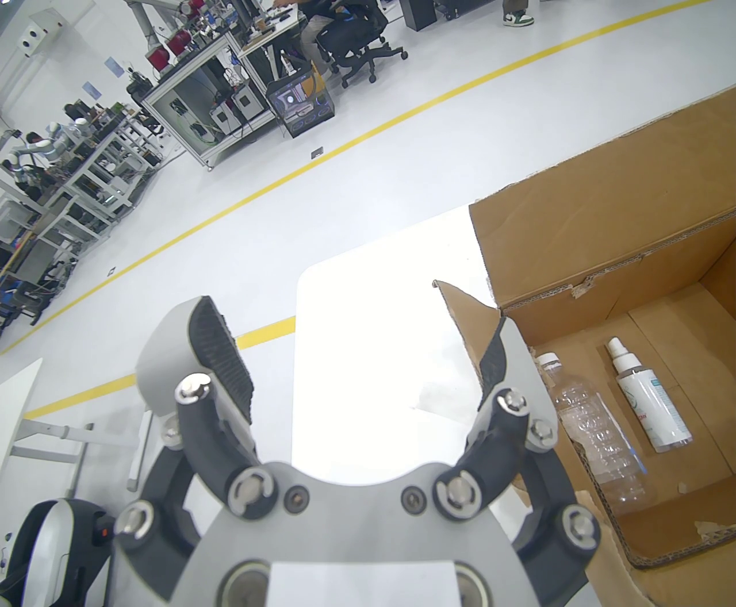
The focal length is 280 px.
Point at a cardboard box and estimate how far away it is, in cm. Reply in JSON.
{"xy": [617, 241], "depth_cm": 25.6}
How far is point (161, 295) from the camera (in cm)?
222.8
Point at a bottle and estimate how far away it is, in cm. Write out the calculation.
Position in the image: (586, 418)
Edge pixels: (549, 353), (640, 509)
Span in pixels = sqrt((640 - 549)^2 + (509 - 353)^2) = 181 px
Real span ≈ 19.6 cm
Distance from the camera = focal length * real span / span in pixels = 280 * 19.6 / 181 = 30.3 cm
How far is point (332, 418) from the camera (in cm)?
48.8
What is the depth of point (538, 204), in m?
0.243
